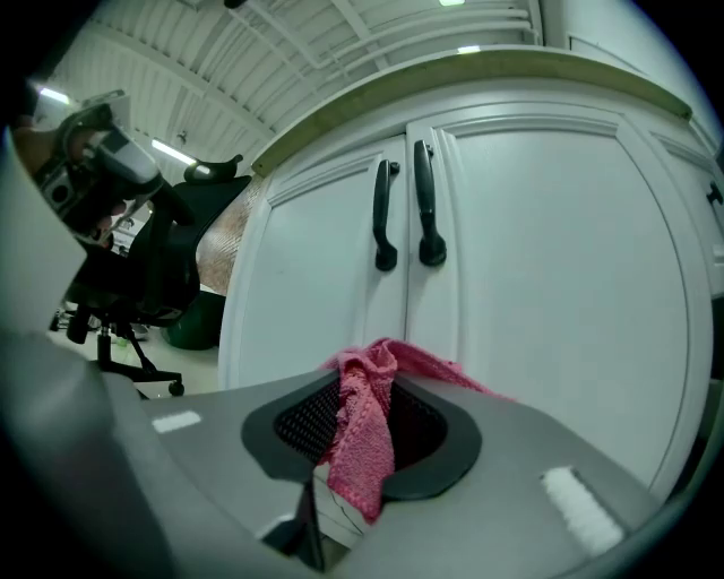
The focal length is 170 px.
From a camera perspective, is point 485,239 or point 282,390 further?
point 485,239

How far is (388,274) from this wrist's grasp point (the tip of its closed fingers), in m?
0.068

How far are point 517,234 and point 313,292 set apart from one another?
0.168 metres

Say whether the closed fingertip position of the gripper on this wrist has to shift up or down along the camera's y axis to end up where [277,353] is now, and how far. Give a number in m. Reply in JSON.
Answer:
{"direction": "down", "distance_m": 0.021}

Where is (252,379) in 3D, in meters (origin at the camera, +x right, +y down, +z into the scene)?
(-0.146, 0.124, 0.187)

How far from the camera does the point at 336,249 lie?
15.8 centimetres

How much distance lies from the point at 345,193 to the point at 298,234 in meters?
0.077

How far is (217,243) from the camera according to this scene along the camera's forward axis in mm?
2305

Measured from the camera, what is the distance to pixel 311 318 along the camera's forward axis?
0.154m

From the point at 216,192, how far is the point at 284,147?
596 millimetres

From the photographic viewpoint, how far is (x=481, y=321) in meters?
0.086

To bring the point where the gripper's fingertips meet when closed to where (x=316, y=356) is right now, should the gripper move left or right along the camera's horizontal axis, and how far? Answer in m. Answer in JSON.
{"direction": "left", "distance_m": 0.035}

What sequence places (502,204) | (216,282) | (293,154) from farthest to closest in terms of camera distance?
(216,282) → (293,154) → (502,204)

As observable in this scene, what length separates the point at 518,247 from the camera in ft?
0.272

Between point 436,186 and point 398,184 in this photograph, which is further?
point 398,184

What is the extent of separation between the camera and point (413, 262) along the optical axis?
0.372 feet

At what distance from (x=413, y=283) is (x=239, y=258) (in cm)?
32.9

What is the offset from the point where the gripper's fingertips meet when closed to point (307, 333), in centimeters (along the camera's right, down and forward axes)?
(-4.6, -0.9, 4.6)

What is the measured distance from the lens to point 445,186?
114 millimetres

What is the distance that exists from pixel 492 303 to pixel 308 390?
11.1 cm

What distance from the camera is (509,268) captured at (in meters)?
0.084

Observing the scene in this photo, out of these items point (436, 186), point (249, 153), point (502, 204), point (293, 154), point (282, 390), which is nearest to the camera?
point (282, 390)

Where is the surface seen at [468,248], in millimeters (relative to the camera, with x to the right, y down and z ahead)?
(67, -24, 98)

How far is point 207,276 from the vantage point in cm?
223.7

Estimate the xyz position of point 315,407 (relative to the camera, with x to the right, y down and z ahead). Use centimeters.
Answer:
(-2.5, 6.3, 7.6)

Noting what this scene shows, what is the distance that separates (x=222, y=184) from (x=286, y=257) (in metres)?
0.827

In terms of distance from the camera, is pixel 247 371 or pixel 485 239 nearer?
pixel 485 239
